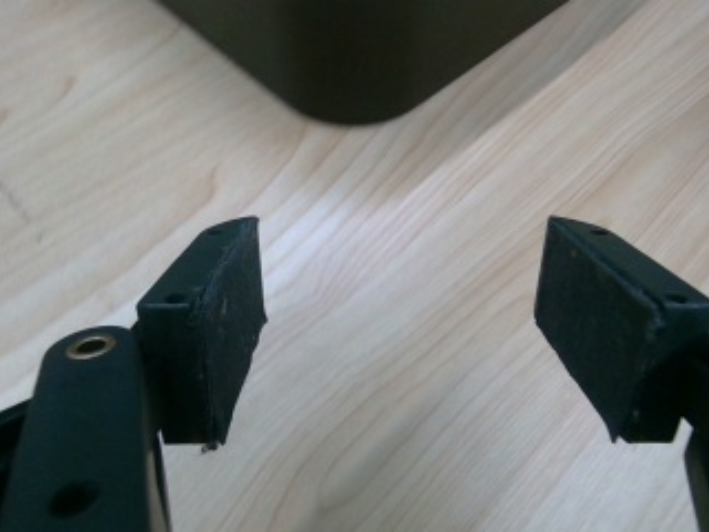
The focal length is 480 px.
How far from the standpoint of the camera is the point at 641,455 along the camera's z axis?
15.2 centimetres

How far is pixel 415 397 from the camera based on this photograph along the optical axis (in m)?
0.161

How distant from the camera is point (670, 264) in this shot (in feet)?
0.610

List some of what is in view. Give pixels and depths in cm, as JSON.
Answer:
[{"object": "dark box", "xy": [362, 56], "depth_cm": 18.9}]

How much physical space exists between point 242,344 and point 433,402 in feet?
0.287

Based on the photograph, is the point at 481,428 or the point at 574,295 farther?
the point at 481,428

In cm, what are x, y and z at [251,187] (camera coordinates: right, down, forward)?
(-4.3, -3.3, 20.3)

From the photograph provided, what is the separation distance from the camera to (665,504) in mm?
145

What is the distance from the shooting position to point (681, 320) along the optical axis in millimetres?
70

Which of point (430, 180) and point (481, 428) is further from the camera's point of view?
point (430, 180)

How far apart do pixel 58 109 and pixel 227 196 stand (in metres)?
0.098

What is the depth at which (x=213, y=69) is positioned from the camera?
0.239 metres

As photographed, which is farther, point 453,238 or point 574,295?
point 453,238

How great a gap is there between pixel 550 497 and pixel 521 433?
20mm

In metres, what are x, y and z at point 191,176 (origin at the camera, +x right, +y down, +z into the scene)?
(-0.069, -0.038, 0.206)

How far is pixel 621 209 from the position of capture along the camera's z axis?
19.9 cm

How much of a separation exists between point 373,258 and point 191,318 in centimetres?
11.8

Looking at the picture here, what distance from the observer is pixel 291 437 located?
15.5 centimetres
